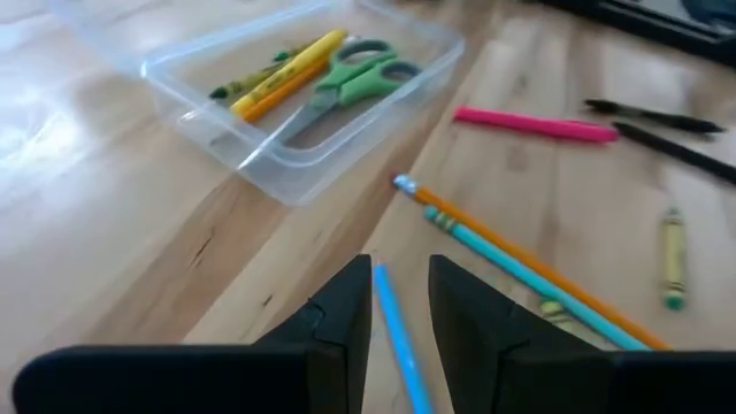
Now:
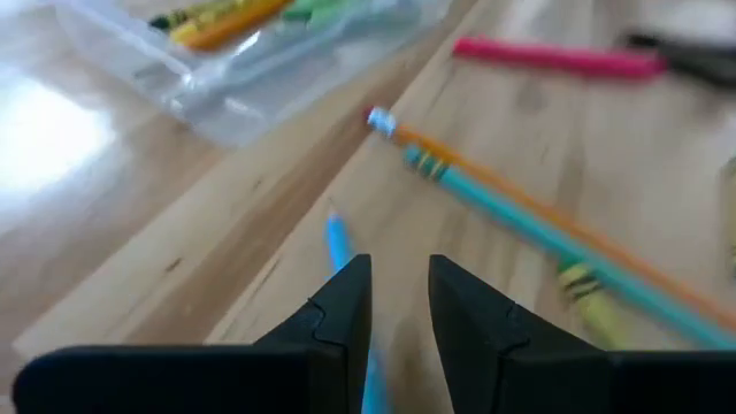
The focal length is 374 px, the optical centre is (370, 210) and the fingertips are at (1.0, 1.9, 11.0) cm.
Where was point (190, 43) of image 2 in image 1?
[244, 113]
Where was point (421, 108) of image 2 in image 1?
[433, 169]
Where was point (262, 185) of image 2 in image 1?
[321, 238]
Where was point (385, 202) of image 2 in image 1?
[413, 251]
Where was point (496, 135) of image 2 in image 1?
[491, 193]
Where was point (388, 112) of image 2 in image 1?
[408, 173]
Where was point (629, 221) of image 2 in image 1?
[590, 266]
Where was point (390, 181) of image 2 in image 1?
[415, 233]
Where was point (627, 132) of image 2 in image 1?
[591, 191]
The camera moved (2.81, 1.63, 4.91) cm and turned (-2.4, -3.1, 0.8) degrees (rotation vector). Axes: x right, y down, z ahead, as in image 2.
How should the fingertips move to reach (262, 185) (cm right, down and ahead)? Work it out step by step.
In image 1: (321, 238)
Lens distortion: small
Without the rotation = (321, 238) rotated by (2.4, 3.1, -0.8) degrees = (342, 223)
Shift in x = 342 - 262 = 80 px
Pixels from centre = 342 - 370 = -28 px
Depth = (focal length * move right - pixels from centre * move ahead) / shift = (374 * 2.81 - (-28) * 4.91) / 80 = (1050.94 - (-137.48)) / 80 = 1188.42 / 80 = 14.9 cm
Right of the camera = (x - centre x) * depth / focal length = (262 - 370) * 14.9 / 374 = -4.3 cm
Down from the camera = (y - centre y) * depth / focal length = (185 - 210) * 14.9 / 374 = -1.0 cm
Offset = (right, down, depth) - fingertips = (-4.3, -1.0, 14.9) - (1.0, 1.9, 11.0) = (-5.3, -2.9, 3.9) cm
Between the fingers? no
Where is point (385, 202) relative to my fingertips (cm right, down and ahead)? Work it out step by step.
In image 1: (413, 251)
Lens distortion: small
Without the rotation = (413, 251) rotated by (2.4, 3.1, -0.8) degrees = (434, 235)
Shift in x = 434 - 385 = 49 px
Pixels from centre = 434 - 370 = 64 px
Depth = (focal length * move right - pixels from centre * move ahead) / shift = (374 * 2.81 - 64 * 4.91) / 49 = (1050.94 - 314.24) / 49 = 736.7 / 49 = 15.0 cm
Right of the camera = (x - centre x) * depth / focal length = (385 - 370) * 15.0 / 374 = 0.6 cm
Down from the camera = (y - centre y) * depth / focal length = (202 - 210) * 15.0 / 374 = -0.3 cm
Offset = (right, down, depth) - fingertips = (0.6, -0.3, 15.0) - (1.0, 1.9, 11.0) = (-0.4, -2.2, 4.0) cm
Between the fingers? no
